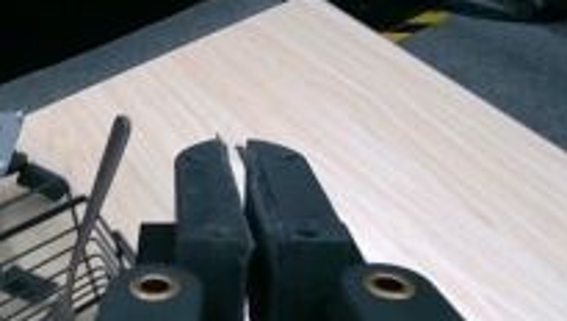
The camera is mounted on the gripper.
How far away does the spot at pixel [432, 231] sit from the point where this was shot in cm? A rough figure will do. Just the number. 49
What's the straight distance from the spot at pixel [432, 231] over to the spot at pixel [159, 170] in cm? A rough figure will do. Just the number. 23
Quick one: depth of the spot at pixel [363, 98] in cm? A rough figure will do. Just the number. 60
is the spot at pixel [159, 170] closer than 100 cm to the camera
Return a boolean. true
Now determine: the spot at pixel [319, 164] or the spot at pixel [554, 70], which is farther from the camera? spot at pixel [554, 70]
